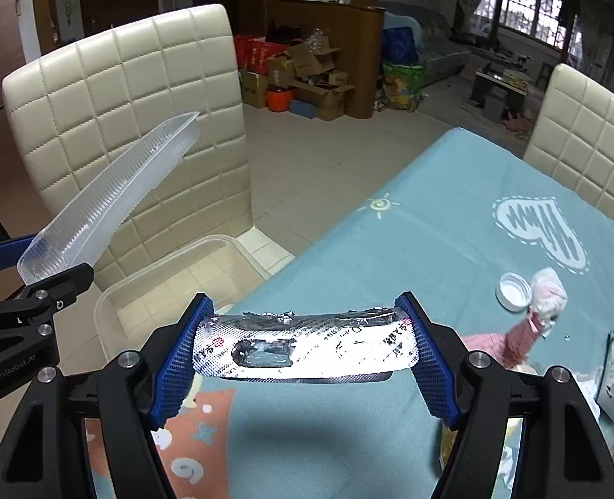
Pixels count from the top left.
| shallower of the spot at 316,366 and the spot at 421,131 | the spot at 316,366 |
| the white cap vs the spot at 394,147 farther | the spot at 394,147 |
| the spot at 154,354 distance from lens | 77 mm |
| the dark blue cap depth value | not in frame |
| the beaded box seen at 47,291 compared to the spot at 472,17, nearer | can't see any beaded box |
